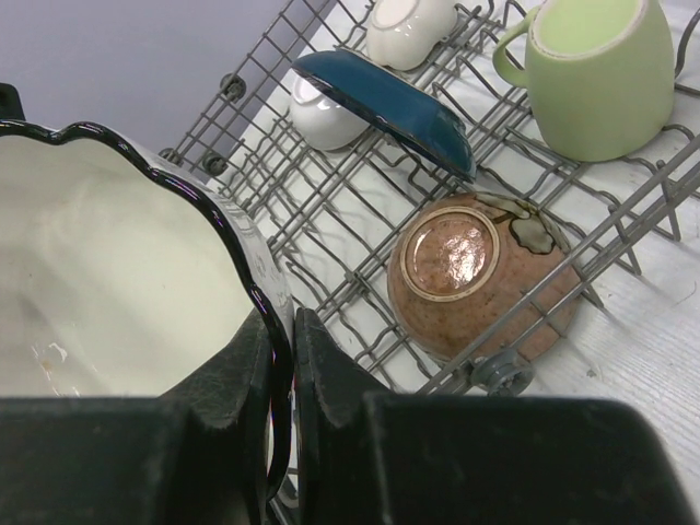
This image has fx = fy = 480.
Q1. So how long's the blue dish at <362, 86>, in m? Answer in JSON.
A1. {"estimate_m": 0.131}

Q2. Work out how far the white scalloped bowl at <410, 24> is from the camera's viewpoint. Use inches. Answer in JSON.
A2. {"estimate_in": 18.2}

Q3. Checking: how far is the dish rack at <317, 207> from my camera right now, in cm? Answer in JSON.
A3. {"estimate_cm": 50.5}

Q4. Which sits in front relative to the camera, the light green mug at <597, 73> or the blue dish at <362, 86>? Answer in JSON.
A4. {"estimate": "light green mug"}

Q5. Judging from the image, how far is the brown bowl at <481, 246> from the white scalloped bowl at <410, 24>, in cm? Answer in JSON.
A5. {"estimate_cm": 28.2}

